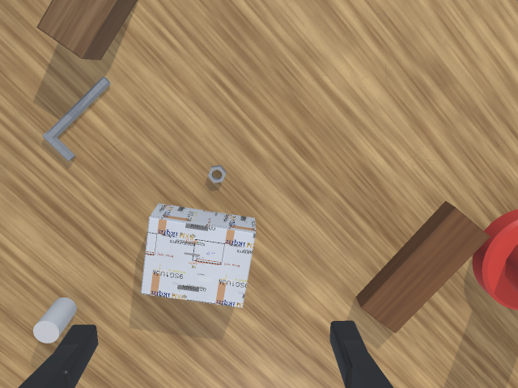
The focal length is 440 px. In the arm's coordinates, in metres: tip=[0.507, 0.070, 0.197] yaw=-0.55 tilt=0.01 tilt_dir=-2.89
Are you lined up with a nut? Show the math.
Nut: pixel (214, 179)
Spot straight below the gripper: (233, 180)
Offset right in the image ≈ -0.015 m
Offset up in the image ≈ 0.003 m
Image right, in the arm's axes = (cos(yaw), sin(yaw)) = (cos(-0.55), sin(-0.55)) = (0.853, -0.523)
Image up, in the arm's axes = (-sin(yaw), cos(yaw)) = (0.523, 0.853)
Move = offset right × image right + offset up × image up = -0.015 × (0.853, -0.523) + 0.003 × (0.523, 0.853) = (-0.011, 0.010) m
Target = tip + move = (0.507, 0.070) + (-0.011, 0.010) = (0.496, 0.080) m
Distance to move = √((-0.011)² + 0.010²) = 0.015 m
Lined up (within 0.02 m)? 0.015 < 0.02, so yes
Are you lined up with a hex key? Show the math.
Hex key: pixel (72, 116)
Spot straight below the gripper: (233, 180)
Offset right in the image ≈ -0.123 m
Offset up in the image ≈ 0.052 m
Image right, in the arm's axes = (cos(yaw), sin(yaw)) = (cos(-0.55), sin(-0.55)) = (0.853, -0.523)
Image up, in the arm's axes = (-sin(yaw), cos(yaw)) = (0.523, 0.853)
Move = offset right × image right + offset up × image up = -0.123 × (0.853, -0.523) + 0.052 × (0.523, 0.853) = (-0.078, 0.109) m
Target = tip + move = (0.507, 0.070) + (-0.078, 0.109) = (0.429, 0.179) m
Distance to move = √((-0.078)² + 0.109²) = 0.134 m
Lined up (within 0.02 m)? 0.134 ≥ 0.02, so no
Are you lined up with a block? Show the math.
Block: pixel (85, 24)
Spot straight below the gripper: (233, 180)
Offset right in the image ≈ -0.095 m
Offset up in the image ≈ 0.117 m
Image right, in the arm's axes = (cos(yaw), sin(yaw)) = (cos(-0.55), sin(-0.55)) = (0.853, -0.523)
Image up, in the arm's axes = (-sin(yaw), cos(yaw)) = (0.523, 0.853)
Move = offset right × image right + offset up × image up = -0.095 × (0.853, -0.523) + 0.117 × (0.523, 0.853) = (-0.020, 0.149) m
Target = tip + move = (0.507, 0.070) + (-0.020, 0.149) = (0.487, 0.219) m
Distance to move = √((-0.020)² + 0.149²) = 0.150 m
Lined up (within 0.02 m)? 0.150 ≥ 0.02, so no
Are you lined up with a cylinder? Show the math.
Cylinder: pixel (55, 320)
Spot straight below the gripper: (233, 180)
Offset right in the image ≈ -0.145 m
Offset up in the image ≈ -0.109 m
Image right, in the arm's axes = (cos(yaw), sin(yaw)) = (cos(-0.55), sin(-0.55)) = (0.853, -0.523)
Image up, in the arm's axes = (-sin(yaw), cos(yaw)) = (0.523, 0.853)
Move = offset right × image right + offset up × image up = -0.145 × (0.853, -0.523) + (-0.109) × (0.523, 0.853) = (-0.181, -0.017) m
Target = tip + move = (0.507, 0.070) + (-0.181, -0.017) = (0.326, 0.053) m
Distance to move = √((-0.181)² + (-0.017)²) = 0.182 m
Lined up (within 0.02 m)? 0.182 ≥ 0.02, so no
